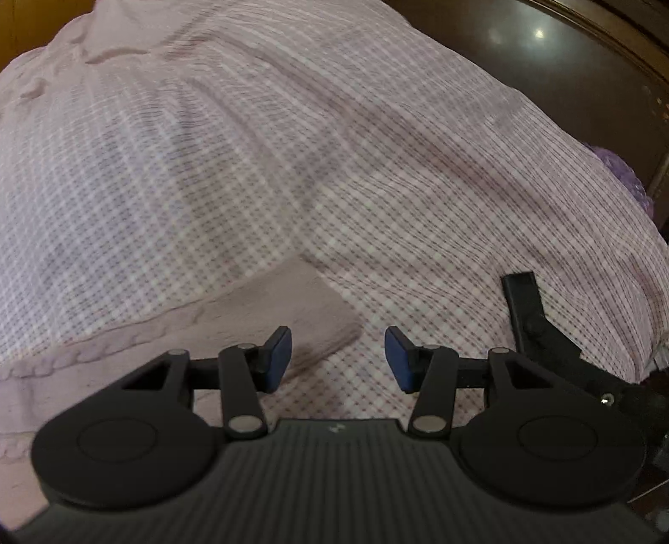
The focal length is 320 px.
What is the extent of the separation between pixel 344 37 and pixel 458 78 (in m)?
0.13

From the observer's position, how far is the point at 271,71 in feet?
0.88

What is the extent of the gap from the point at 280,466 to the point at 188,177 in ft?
0.72

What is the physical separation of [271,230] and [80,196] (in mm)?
167

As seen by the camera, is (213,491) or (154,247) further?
(154,247)

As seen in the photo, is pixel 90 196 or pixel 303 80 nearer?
pixel 90 196

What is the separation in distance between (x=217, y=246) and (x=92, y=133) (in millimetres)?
184

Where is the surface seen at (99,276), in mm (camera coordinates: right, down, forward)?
(-168, 4, 184)

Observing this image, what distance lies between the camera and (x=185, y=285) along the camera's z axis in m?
0.19

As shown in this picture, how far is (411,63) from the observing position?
0.803 feet

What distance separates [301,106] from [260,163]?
0.07m

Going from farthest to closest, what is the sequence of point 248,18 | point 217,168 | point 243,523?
point 248,18, point 217,168, point 243,523

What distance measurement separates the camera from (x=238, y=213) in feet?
0.69

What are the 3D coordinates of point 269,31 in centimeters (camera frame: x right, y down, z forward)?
(-7.6, -27.7, 28.8)

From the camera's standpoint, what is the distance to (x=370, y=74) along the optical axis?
9.45 inches

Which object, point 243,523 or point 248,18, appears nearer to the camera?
point 243,523

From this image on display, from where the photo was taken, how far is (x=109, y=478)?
0.127ft

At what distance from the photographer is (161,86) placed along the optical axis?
0.25 metres

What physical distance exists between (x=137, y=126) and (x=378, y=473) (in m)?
0.30

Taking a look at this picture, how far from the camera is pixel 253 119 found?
9.55 inches

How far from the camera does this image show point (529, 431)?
52 mm

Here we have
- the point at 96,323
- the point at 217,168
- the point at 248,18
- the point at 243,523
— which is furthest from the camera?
the point at 248,18

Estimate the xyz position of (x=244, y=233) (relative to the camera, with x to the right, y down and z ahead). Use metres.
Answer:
(-0.059, -0.025, 0.206)
